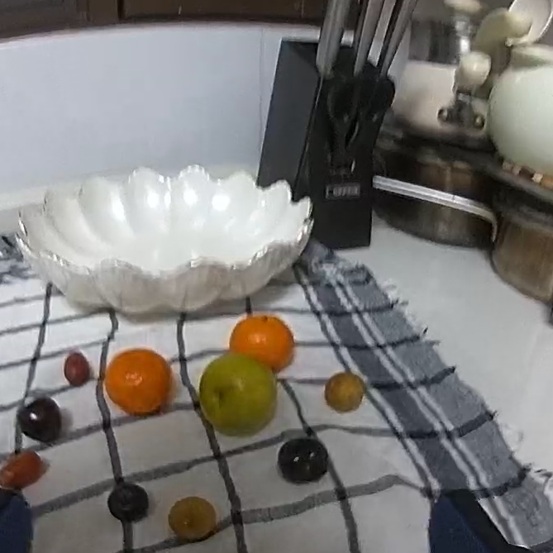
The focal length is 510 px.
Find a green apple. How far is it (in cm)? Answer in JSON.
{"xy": [239, 391], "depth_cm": 29.4}
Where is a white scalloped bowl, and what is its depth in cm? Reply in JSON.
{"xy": [147, 241], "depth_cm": 55.5}
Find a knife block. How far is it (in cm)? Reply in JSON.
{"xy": [312, 111], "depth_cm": 46.2}
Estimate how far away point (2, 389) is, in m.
0.346
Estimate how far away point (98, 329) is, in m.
0.417
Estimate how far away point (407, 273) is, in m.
0.515
